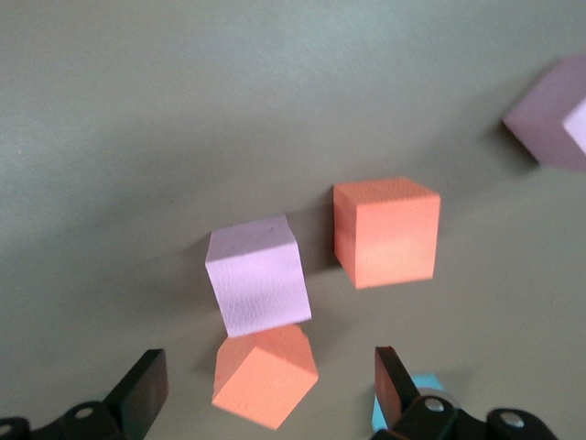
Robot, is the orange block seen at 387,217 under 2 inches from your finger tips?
no

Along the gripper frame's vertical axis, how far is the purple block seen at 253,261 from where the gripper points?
up by 2.6 centimetres

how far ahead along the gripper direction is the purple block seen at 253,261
about 7.0 centimetres

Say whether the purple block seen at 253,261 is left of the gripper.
yes

